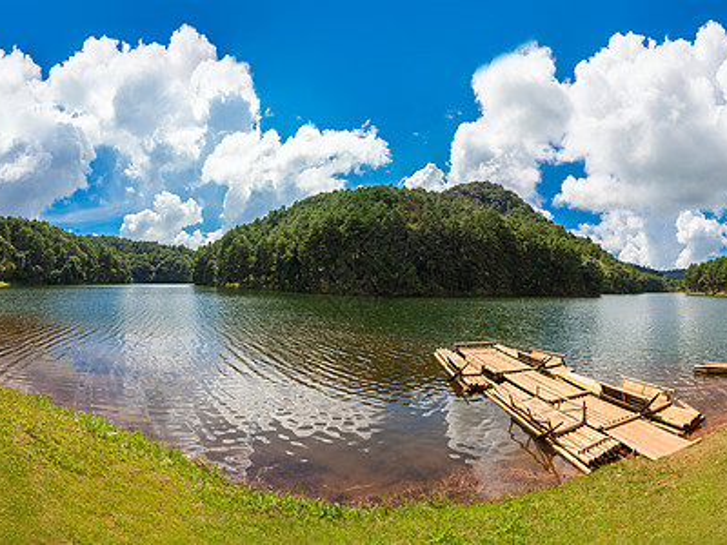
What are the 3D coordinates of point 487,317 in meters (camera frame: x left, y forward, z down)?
(-19.72, 71.24, 7.11)

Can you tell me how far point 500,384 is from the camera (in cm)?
2807

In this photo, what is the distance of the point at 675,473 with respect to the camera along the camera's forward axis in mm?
13094

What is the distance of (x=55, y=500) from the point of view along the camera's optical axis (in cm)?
878

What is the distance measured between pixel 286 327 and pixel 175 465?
39.8m

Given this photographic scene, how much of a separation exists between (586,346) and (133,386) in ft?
128

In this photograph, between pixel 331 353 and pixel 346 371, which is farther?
pixel 331 353

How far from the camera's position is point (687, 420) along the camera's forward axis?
63.5 ft

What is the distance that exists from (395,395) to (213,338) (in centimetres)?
2565

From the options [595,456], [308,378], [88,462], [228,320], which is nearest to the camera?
[88,462]

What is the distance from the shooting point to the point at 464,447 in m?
19.0

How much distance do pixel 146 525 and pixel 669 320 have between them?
80.3 meters

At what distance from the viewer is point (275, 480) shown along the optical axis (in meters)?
15.7

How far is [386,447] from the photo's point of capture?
18667 mm

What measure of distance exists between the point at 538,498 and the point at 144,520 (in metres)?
10.6

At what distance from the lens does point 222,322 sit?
59.5m

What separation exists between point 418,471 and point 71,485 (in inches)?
442

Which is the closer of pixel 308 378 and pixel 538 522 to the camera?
pixel 538 522

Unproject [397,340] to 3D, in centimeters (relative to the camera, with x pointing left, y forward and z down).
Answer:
(-338, 4510, 684)

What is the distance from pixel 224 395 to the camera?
25502mm

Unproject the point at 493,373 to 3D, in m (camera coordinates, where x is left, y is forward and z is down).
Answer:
(-8.52, 29.48, 6.63)

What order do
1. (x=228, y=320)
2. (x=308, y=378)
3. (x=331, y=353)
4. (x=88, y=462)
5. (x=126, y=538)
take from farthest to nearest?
(x=228, y=320), (x=331, y=353), (x=308, y=378), (x=88, y=462), (x=126, y=538)

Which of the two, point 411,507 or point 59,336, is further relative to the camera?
point 59,336
